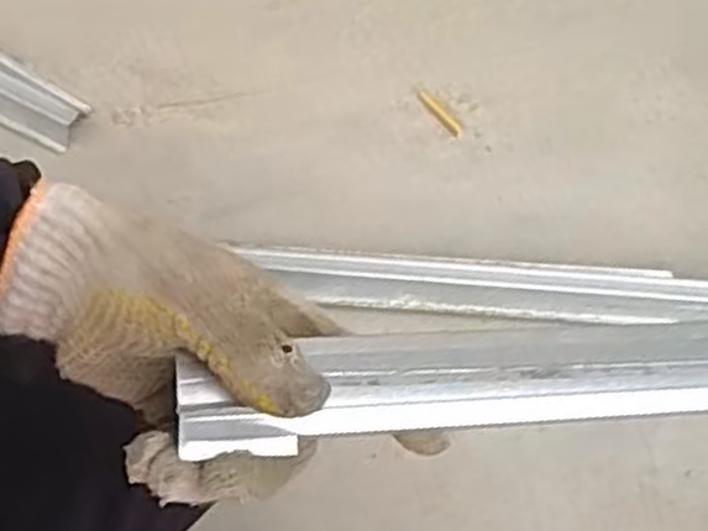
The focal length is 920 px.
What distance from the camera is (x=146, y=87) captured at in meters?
0.873

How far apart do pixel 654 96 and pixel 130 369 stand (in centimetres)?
69.1

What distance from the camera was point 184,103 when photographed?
87.1cm

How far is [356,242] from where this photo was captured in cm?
82.6

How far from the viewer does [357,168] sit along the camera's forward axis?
0.850 m

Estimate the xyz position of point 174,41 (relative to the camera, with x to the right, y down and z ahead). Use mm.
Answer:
(-178, -221, 901)

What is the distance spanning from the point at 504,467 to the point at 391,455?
0.092 meters

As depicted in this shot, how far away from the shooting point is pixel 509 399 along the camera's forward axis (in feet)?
1.274

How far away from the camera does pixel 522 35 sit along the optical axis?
0.930m

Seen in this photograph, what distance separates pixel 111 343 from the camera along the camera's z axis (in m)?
0.348

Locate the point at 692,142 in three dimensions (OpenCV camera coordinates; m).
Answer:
(0.320, -0.117, 0.891)

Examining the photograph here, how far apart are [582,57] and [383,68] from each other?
0.199 m

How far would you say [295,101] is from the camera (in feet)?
2.888

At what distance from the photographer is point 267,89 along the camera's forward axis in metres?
0.886

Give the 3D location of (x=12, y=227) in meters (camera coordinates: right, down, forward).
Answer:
(-0.131, -0.014, 0.347)
